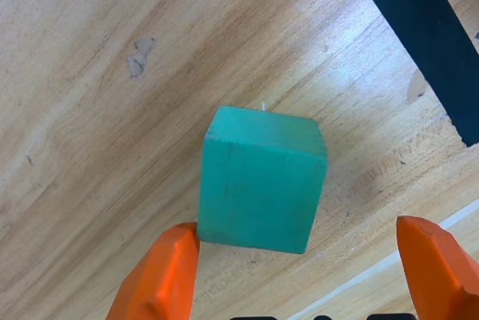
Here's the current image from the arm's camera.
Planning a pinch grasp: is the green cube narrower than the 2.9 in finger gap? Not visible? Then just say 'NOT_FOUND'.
Yep.

